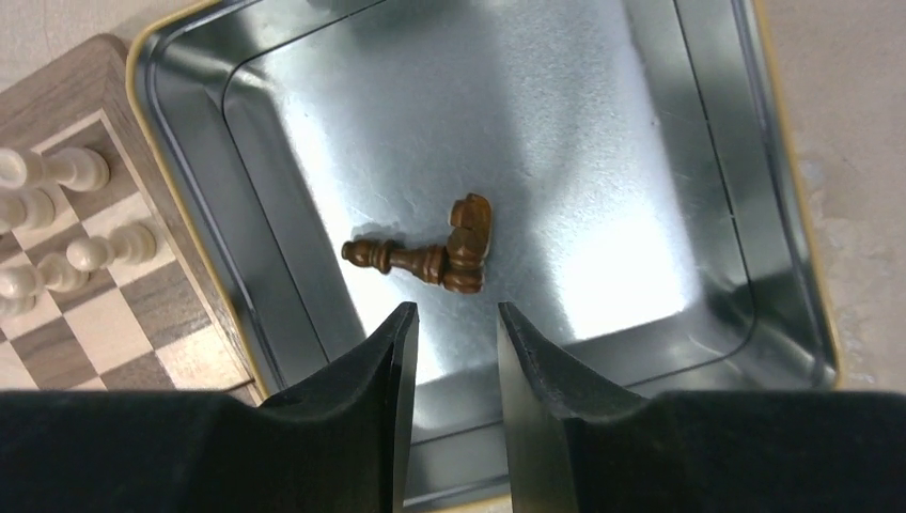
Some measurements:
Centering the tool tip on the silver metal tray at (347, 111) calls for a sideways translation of 0.04 meters left.
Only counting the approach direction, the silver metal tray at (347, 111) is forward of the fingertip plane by 0.08 meters.
